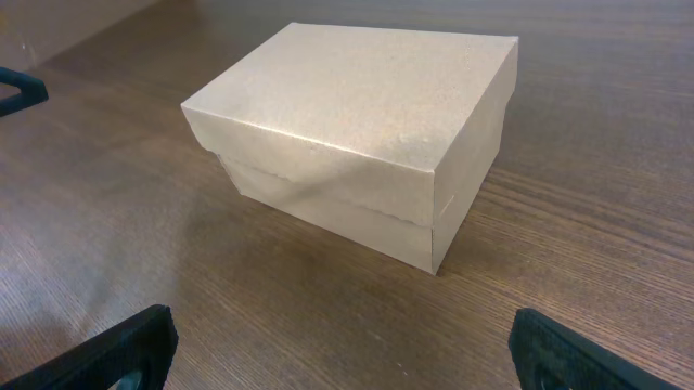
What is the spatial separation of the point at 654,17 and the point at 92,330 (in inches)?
24.58

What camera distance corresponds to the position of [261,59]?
0.926 feet

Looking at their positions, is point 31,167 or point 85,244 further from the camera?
point 31,167

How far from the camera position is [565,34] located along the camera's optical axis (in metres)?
0.40

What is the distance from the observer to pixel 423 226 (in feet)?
0.66

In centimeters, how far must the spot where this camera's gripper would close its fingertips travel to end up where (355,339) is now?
13.8

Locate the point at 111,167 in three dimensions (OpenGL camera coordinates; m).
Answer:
(-0.275, 0.031, -0.412)

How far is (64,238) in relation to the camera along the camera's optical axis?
343 mm

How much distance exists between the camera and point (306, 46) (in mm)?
280

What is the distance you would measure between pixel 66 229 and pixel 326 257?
28.1 cm

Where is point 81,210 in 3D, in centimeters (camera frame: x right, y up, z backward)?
(-27.6, -1.8, -36.8)

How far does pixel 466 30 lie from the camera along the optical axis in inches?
17.89

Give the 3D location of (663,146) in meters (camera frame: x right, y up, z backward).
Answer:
(0.246, 0.036, -0.269)

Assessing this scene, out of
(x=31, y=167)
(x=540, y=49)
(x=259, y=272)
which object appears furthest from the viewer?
(x=31, y=167)

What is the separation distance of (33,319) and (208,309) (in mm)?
158

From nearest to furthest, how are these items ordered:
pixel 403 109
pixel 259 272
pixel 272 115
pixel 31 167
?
pixel 403 109
pixel 272 115
pixel 259 272
pixel 31 167

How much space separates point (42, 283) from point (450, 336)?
13.57 inches

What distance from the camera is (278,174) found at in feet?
0.84

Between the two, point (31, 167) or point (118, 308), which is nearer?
point (118, 308)

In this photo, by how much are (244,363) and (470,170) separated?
191 millimetres

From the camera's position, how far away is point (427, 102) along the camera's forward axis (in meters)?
0.20

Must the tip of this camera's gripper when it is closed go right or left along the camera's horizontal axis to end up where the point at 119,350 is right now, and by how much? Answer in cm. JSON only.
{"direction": "left", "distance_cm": 4.6}

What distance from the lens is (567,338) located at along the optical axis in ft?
0.24

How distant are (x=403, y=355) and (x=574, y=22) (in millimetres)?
437

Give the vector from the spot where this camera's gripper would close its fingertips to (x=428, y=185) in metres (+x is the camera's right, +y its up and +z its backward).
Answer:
(0.042, 0.039, -0.078)

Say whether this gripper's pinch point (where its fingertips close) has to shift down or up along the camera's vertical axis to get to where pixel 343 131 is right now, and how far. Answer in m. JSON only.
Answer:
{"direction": "up", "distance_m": 0.069}

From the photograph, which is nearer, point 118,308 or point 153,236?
point 118,308
